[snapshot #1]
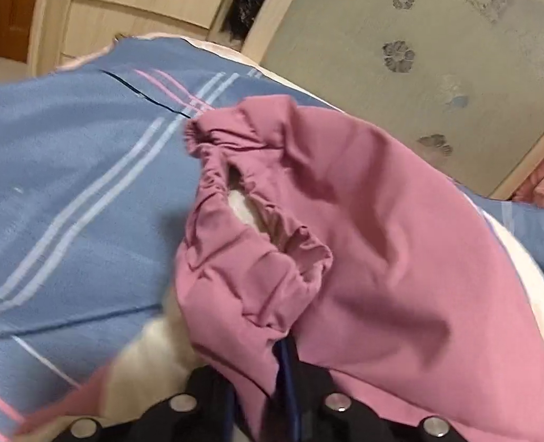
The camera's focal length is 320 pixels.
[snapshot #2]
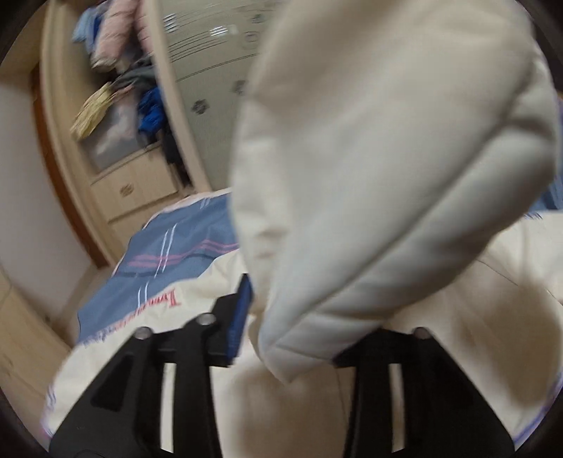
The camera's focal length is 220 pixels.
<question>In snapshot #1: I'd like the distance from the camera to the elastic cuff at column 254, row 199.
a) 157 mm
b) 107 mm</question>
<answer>b) 107 mm</answer>
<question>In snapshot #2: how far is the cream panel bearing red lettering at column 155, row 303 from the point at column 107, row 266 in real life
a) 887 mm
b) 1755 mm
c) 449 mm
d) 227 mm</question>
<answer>b) 1755 mm</answer>
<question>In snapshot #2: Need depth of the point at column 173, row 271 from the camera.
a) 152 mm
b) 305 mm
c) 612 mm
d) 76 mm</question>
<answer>b) 305 mm</answer>
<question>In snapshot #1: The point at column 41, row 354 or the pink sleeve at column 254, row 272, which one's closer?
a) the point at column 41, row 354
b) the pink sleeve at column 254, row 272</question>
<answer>b) the pink sleeve at column 254, row 272</answer>
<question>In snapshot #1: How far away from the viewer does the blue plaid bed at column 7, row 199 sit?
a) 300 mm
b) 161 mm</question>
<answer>b) 161 mm</answer>
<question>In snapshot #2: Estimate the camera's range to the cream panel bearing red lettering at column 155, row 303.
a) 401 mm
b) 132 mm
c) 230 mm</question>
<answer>c) 230 mm</answer>
